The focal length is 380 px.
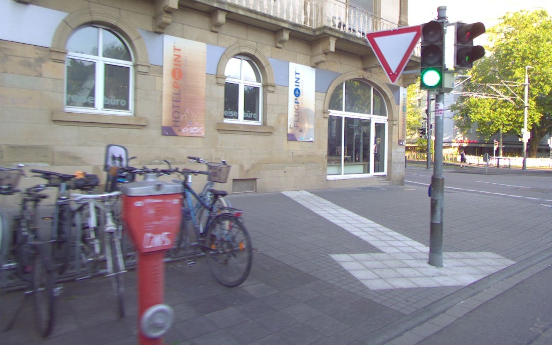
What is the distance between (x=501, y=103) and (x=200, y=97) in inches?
2130

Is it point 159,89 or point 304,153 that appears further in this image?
point 304,153

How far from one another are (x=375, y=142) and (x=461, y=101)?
53.8m

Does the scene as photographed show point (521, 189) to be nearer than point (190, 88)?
No

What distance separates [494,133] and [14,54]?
226 ft

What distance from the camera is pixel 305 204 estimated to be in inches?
346

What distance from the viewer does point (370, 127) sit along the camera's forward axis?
45.4 feet

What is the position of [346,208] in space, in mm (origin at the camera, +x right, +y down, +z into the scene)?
(1571, 774, 8605)

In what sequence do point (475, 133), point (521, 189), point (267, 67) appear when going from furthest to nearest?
point (475, 133)
point (521, 189)
point (267, 67)

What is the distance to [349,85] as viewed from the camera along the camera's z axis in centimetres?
1300

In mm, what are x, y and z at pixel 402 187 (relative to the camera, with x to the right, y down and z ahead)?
(4340, 493, 13169)

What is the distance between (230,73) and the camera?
9892 mm

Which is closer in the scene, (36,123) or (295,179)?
(36,123)

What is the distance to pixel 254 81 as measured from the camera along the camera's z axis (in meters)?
10.4

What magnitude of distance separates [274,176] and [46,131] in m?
5.73

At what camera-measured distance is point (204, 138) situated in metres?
9.28

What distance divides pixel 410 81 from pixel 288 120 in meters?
66.7

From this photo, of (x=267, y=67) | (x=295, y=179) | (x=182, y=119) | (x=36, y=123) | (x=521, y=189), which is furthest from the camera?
(x=521, y=189)

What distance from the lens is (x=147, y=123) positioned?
8291mm

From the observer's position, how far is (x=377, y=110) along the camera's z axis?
1409 centimetres

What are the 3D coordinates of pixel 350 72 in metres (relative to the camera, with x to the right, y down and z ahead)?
(2.48, -3.23, 12.59)

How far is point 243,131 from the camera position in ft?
32.8

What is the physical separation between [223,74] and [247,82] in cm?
107
